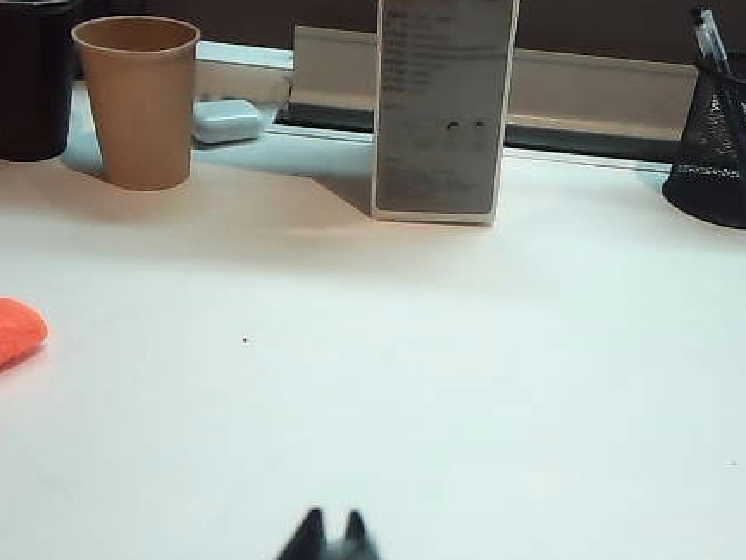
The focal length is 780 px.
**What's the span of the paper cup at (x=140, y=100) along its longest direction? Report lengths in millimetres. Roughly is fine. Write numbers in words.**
One hundred eleven millimetres

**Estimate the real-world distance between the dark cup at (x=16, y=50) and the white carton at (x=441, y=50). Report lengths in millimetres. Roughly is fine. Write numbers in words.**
Two hundred fifty-three millimetres

